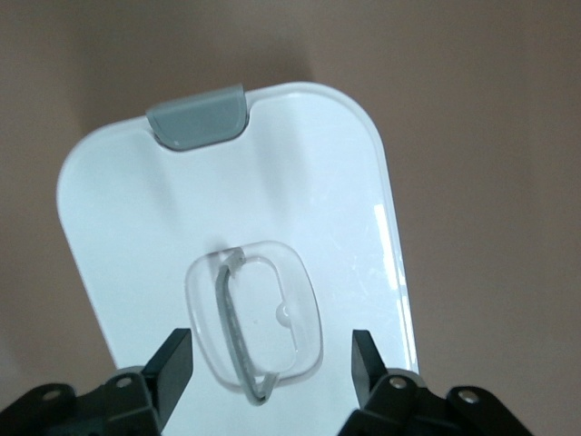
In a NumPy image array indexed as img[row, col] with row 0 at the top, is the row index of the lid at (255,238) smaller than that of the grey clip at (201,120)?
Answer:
no
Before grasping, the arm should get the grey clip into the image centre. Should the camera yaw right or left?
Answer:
left
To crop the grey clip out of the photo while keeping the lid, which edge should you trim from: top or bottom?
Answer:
top
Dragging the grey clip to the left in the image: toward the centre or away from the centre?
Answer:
away from the centre
